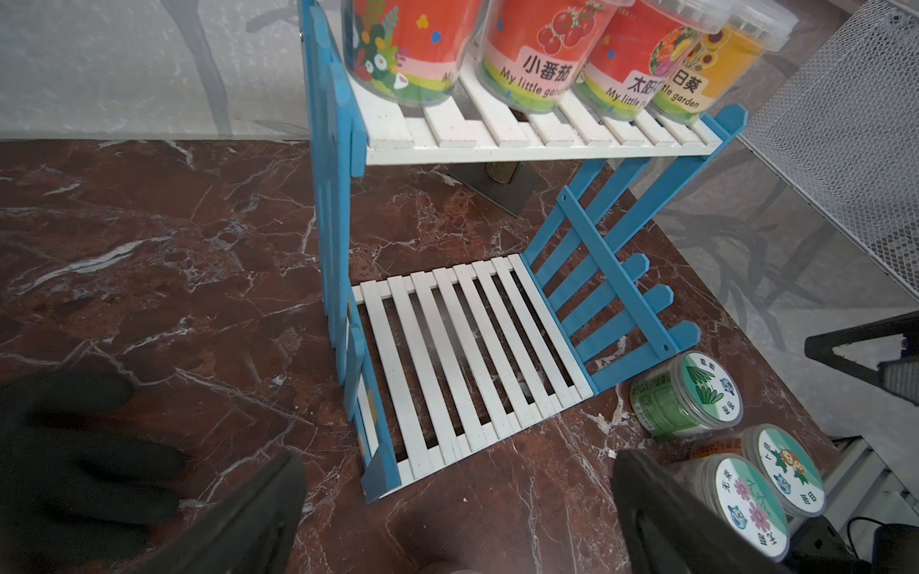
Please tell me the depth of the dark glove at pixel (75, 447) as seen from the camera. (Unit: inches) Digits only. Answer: 9.5
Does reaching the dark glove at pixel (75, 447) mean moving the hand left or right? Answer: left
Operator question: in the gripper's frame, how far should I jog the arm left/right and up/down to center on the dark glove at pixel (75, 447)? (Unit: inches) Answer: left: 11.3, down: 4.8
